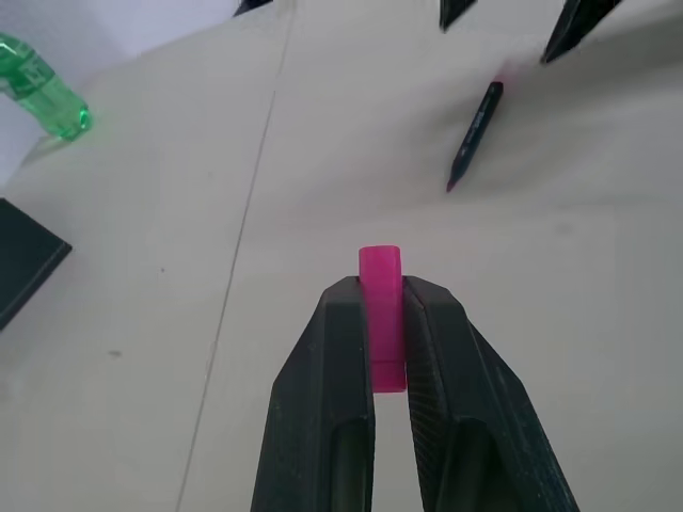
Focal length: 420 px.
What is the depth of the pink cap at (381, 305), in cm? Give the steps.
True size ≈ 3.1 cm
Edge pixels: (379, 247), (385, 392)
Apparent size = sqrt((385 - 379)^2 + (392 - 247)^2) = 145 px
Depth = focal length * true size / apparent size = 420 * 3.1 / 145 = 9.0 cm
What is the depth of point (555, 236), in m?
0.222
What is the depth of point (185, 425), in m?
0.245
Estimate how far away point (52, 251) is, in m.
0.383
